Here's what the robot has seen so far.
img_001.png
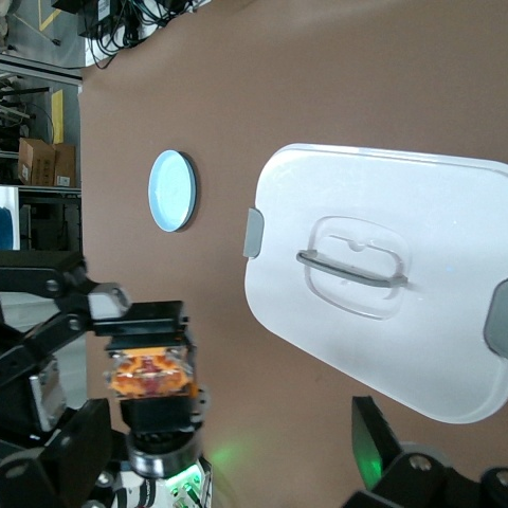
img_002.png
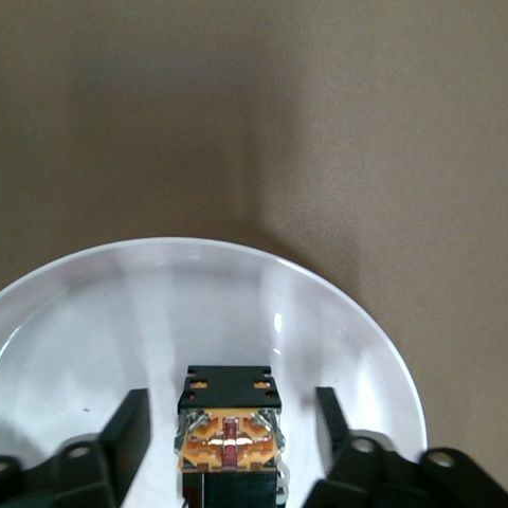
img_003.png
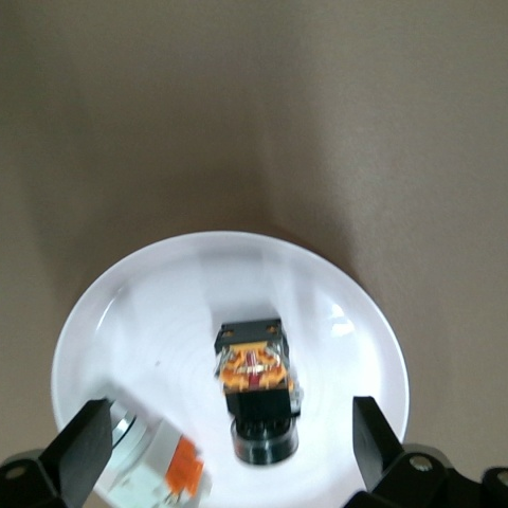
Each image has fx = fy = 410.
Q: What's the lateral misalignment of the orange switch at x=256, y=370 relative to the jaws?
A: right: 1.0 cm
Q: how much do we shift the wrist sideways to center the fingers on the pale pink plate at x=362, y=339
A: right: 6.5 cm
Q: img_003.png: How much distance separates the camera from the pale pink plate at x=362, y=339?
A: about 21.1 cm
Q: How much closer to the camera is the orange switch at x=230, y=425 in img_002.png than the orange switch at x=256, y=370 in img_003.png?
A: 6.0 cm
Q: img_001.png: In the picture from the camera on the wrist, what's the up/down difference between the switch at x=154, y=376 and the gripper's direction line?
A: up: 1.2 cm
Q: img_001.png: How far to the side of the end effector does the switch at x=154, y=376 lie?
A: left: 3.1 cm
